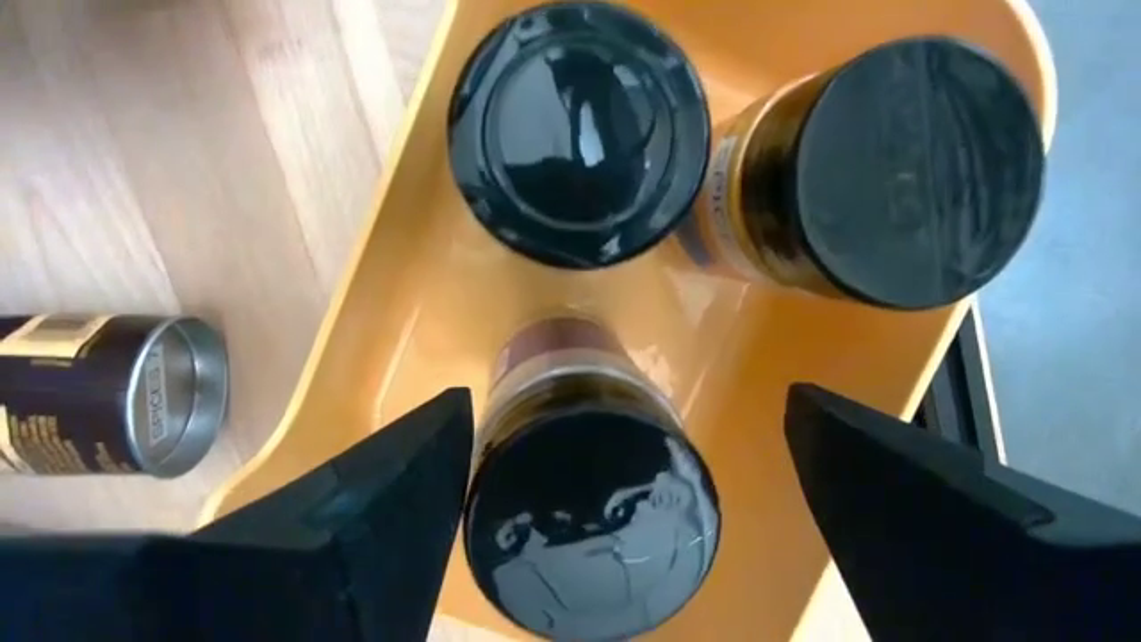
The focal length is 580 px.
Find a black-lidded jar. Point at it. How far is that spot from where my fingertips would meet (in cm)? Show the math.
Where the fingertips would meet: pixel (622, 421), depth ~ 10.9 cm
Black-lidded jar: pixel (576, 113), depth ~ 9.6 cm
Ahead = object depth - fingertip depth = 9.6 - 10.9 = -1.3 cm
Right of the fingertips ~ -0.9 cm
Down from the fingertips ~ -5.3 cm
Distance = sqrt(ahead**2 + right**2 + down**2) = sqrt((-1.3)**2 + (-0.9)**2 + (-5.3)**2) = 5.5 cm
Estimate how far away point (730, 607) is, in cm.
16.3
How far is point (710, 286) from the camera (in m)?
0.210
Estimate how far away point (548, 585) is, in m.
0.091
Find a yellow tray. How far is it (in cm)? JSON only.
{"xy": [726, 339], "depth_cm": 21.2}
